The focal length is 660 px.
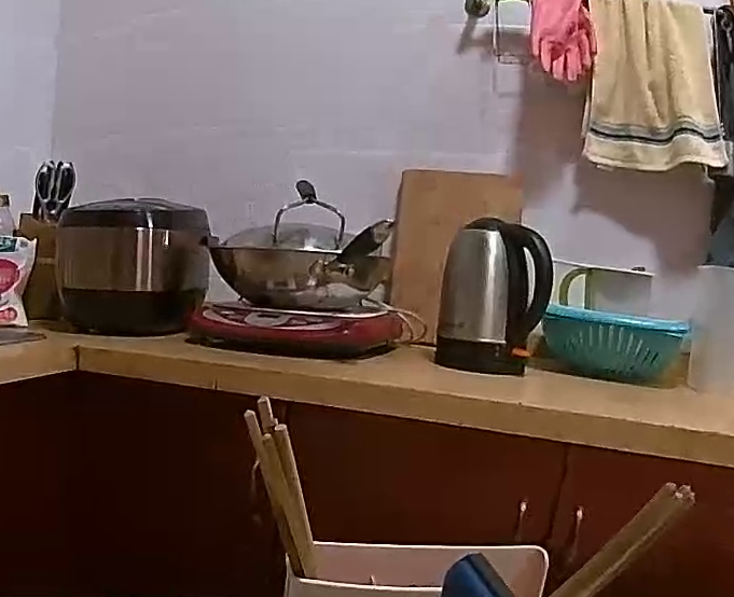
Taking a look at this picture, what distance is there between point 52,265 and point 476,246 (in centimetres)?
80.5

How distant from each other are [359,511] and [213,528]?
0.737 feet

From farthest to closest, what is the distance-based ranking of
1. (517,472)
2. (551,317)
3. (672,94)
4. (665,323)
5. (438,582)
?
1. (672,94)
2. (551,317)
3. (665,323)
4. (517,472)
5. (438,582)

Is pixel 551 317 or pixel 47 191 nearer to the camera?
pixel 551 317

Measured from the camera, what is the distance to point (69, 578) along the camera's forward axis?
944 mm

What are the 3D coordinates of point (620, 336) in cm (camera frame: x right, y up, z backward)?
(41.7, -4.9, -103.0)

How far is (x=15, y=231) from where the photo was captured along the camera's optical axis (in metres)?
1.20

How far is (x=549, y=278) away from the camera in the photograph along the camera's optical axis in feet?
3.16

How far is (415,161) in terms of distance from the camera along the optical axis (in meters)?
1.40

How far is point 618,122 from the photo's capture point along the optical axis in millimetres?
1228

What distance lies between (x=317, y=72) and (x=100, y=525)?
1.05 metres

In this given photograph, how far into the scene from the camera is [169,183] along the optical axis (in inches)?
60.82

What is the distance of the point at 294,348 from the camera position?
0.99 meters

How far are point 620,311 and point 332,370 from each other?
1.780 ft

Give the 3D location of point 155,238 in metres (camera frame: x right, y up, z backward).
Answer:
(-0.360, 0.108, -1.107)

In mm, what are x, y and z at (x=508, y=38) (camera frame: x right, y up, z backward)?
(327, 554, -1340)

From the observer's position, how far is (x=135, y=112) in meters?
1.57

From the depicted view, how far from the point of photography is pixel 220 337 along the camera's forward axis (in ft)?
3.38

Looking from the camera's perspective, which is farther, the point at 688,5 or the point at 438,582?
the point at 688,5

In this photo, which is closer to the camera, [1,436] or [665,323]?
[1,436]

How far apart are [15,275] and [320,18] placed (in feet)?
2.90

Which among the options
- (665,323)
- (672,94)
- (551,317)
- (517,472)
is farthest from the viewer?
(672,94)

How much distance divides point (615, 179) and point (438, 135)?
0.38 meters
